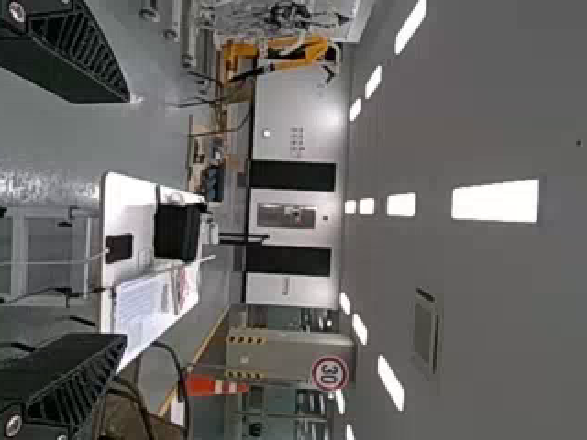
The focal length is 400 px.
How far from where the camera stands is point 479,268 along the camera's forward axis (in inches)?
123.71

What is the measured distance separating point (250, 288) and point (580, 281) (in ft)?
23.85

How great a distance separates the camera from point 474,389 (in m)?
3.15

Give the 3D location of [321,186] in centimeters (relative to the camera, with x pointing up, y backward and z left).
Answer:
(75.2, -882.3, -61.5)

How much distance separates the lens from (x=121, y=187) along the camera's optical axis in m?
1.17

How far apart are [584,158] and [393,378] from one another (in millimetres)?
3862

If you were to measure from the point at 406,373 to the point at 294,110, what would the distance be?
19.310 ft

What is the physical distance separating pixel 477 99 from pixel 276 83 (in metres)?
5.97

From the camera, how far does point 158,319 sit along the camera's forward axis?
150.4 centimetres

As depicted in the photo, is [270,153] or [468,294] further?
[270,153]

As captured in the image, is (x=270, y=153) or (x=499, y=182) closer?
(x=499, y=182)

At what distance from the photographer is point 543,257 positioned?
2.41 m

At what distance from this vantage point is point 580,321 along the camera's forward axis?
2.10m

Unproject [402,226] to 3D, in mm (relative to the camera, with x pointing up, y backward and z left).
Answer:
(-81, -5116, -1380)

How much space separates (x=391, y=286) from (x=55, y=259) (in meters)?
4.40

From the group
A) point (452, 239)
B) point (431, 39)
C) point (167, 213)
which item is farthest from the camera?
point (431, 39)

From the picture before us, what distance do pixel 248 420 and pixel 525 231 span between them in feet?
27.10

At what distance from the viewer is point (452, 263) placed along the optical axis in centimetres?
363.4

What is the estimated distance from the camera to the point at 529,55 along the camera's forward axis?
8.652 feet

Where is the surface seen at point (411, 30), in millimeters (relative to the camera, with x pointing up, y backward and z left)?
(2421, -5084, -1499)

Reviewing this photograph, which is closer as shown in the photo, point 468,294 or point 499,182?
point 499,182

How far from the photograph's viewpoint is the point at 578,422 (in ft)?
6.83

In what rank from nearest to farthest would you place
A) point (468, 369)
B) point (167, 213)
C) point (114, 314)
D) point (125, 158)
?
1. point (114, 314)
2. point (167, 213)
3. point (125, 158)
4. point (468, 369)
